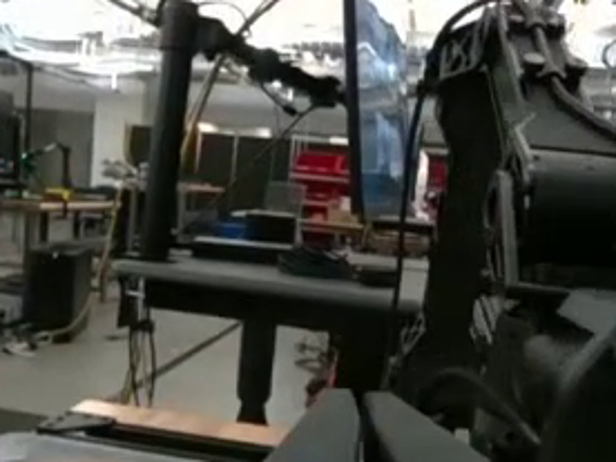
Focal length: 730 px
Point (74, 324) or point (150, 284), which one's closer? point (150, 284)
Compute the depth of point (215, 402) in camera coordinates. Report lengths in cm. 339 cm
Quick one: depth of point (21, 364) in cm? 375 cm
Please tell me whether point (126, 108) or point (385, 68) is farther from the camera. point (126, 108)
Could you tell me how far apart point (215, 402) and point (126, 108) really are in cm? 278 cm
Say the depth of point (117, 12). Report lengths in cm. 524 cm
